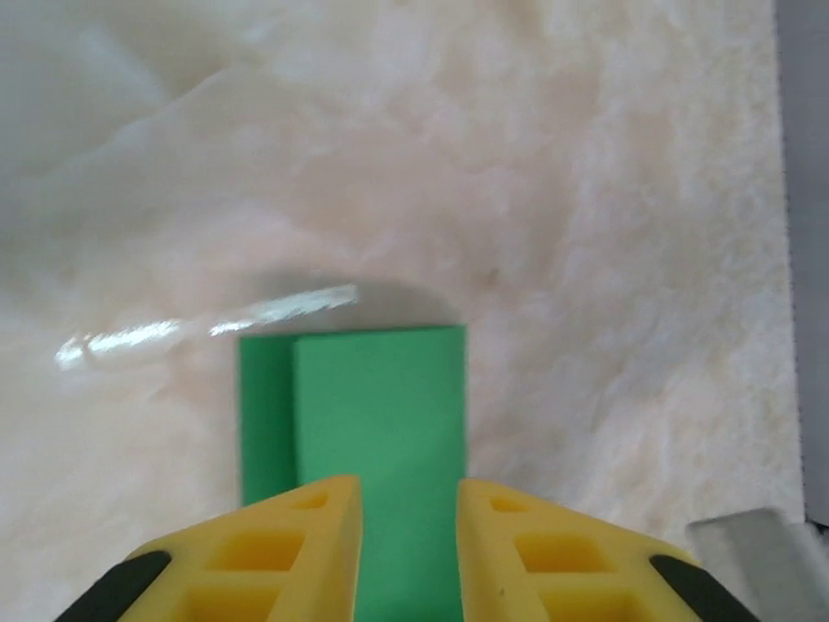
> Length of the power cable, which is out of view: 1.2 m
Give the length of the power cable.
1.2 m
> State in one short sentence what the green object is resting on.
The green object is on a pale, mottled surface.
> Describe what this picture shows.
Two yellow gripper fingers with dark ends reach toward a green block-like object on a pale, mottled surface, with grey objects at the right edge.
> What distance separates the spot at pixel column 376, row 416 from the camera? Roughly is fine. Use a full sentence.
The spot at pixel column 376, row 416 appears at a camera distance of 158 millimetres.
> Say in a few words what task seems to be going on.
Picking up a green block
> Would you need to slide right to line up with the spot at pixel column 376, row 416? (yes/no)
No
